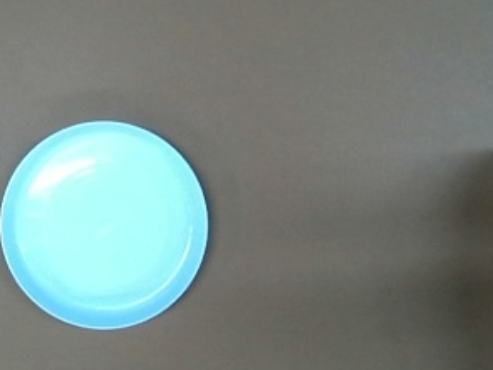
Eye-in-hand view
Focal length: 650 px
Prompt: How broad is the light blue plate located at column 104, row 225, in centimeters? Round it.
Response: 19 centimeters.

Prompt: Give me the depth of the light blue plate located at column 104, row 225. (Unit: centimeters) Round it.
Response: 59 centimeters.

